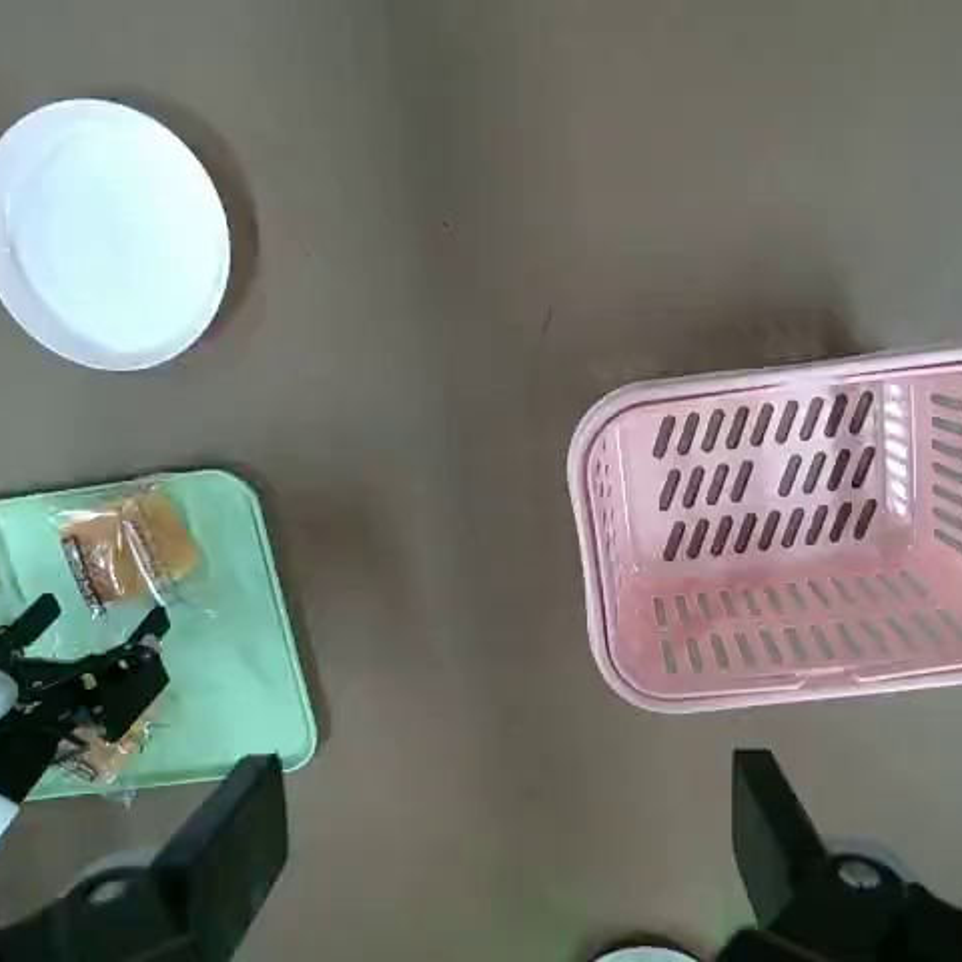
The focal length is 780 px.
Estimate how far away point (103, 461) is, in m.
0.61
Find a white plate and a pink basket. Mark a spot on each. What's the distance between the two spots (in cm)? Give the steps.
White plate: at (103, 231), depth ≈ 56.0 cm
Pink basket: at (806, 532), depth ≈ 59.1 cm
Offset across the image ≈ 56.5 cm
Depth offset = 59.1 - 56.0 = 3.1 cm
Straight-line distance = √(offset across the image² + depth offset²) = √(56.5² + 3.1²) = 56.6 cm
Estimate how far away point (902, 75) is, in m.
0.51
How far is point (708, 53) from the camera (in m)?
0.52
